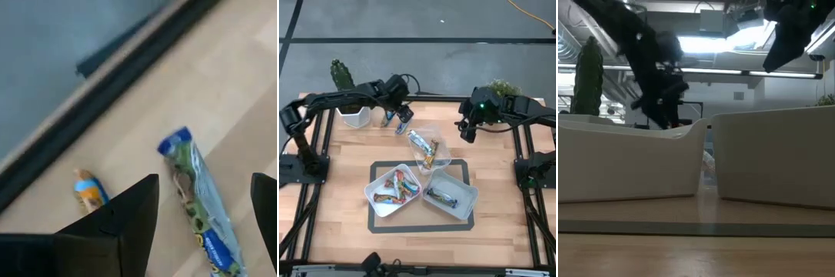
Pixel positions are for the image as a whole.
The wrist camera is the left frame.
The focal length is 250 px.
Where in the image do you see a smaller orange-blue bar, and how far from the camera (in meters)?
[87,191], 0.213 meters

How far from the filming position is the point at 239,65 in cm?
24.6

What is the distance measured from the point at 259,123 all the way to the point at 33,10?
4.556 ft

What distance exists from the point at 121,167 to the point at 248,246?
0.441ft

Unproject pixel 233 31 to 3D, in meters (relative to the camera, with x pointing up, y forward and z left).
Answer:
(0.115, 0.256, -0.102)

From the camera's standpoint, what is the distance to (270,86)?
236mm

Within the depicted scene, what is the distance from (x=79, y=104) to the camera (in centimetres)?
24.4

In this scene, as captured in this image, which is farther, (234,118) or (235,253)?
(234,118)

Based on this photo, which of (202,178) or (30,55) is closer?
(202,178)

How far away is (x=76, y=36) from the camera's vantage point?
123.9 centimetres

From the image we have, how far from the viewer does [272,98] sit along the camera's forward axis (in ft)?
0.765

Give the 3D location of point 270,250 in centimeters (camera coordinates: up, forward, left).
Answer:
(-3.9, 7.9, -4.5)

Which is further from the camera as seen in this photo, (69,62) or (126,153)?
(69,62)

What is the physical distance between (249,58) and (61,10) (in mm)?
1272

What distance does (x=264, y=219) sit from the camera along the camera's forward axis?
83 mm

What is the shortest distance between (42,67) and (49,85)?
98mm

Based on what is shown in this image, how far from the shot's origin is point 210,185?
0.683 ft

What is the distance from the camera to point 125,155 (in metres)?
0.241

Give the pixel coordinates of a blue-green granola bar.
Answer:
[197,202]
